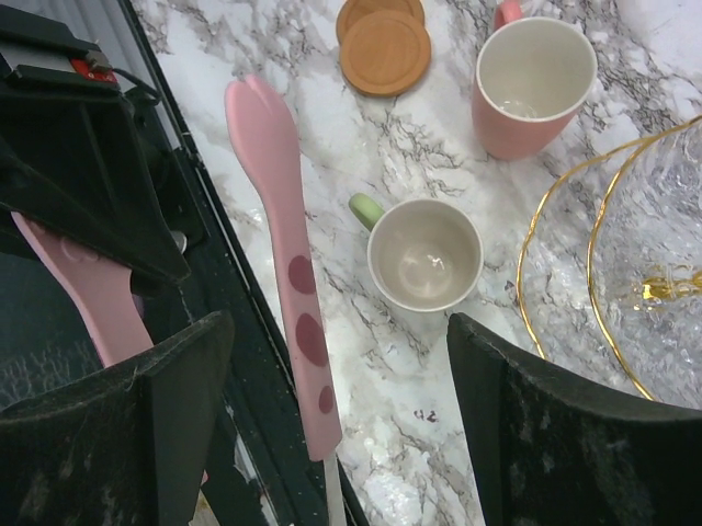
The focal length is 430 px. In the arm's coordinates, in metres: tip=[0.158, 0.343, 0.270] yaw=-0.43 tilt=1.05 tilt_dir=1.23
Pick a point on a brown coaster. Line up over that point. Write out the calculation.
Brown coaster: at (386, 48)
Spot straight below the gripper: (337, 322)
Offset right in the picture ≈ 0.004 m
Offset up in the picture ≈ 0.277 m
Picture right, in the arm's axes = (cos(yaw), sin(yaw)) = (cos(-0.43), sin(-0.43)) = (0.909, -0.417)
Picture up, in the arm's axes = (-sin(yaw), cos(yaw)) = (0.417, 0.909)
Move = offset right × picture right + offset up × picture up = 0.004 × (0.909, -0.417) + 0.277 × (0.417, 0.909) = (0.119, 0.250) m
Goal = tip + move = (0.158, 0.343) + (0.119, 0.250) = (0.277, 0.593) m
Length of the move = √(0.119² + 0.250²) = 0.277 m
Lined up before moving (within 0.02 m)? 0.277 ≥ 0.02, so no
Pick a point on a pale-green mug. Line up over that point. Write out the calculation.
Pale-green mug: at (425, 246)
Spot straight below the gripper: (337, 322)
Offset right in the picture ≈ 0.032 m
Offset up in the picture ≈ 0.079 m
Picture right, in the arm's axes = (cos(yaw), sin(yaw)) = (cos(-0.43), sin(-0.43)) = (0.909, -0.417)
Picture up, in the arm's axes = (-sin(yaw), cos(yaw)) = (0.417, 0.909)
Move = offset right × picture right + offset up × picture up = 0.032 × (0.909, -0.417) + 0.079 × (0.417, 0.909) = (0.062, 0.058) m
Goal = tip + move = (0.158, 0.343) + (0.062, 0.058) = (0.220, 0.401) m
Length of the move = √(0.062² + 0.058²) = 0.085 m
Lined up before moving (within 0.02 m)? 0.085 ≥ 0.02, so no
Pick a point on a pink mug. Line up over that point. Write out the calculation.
Pink mug: at (538, 63)
Spot straight below the gripper: (337, 322)
Offset right in the picture ≈ 0.129 m
Offset up in the picture ≈ 0.212 m
Picture right, in the arm's axes = (cos(yaw), sin(yaw)) = (cos(-0.43), sin(-0.43)) = (0.909, -0.417)
Picture up, in the arm's axes = (-sin(yaw), cos(yaw)) = (0.417, 0.909)
Move = offset right × picture right + offset up × picture up = 0.129 × (0.909, -0.417) + 0.212 × (0.417, 0.909) = (0.206, 0.139) m
Goal = tip + move = (0.158, 0.343) + (0.206, 0.139) = (0.364, 0.482) m
Length of the move = √(0.206² + 0.139²) = 0.249 m
Lined up before moving (within 0.02 m)? 0.249 ≥ 0.02, so no
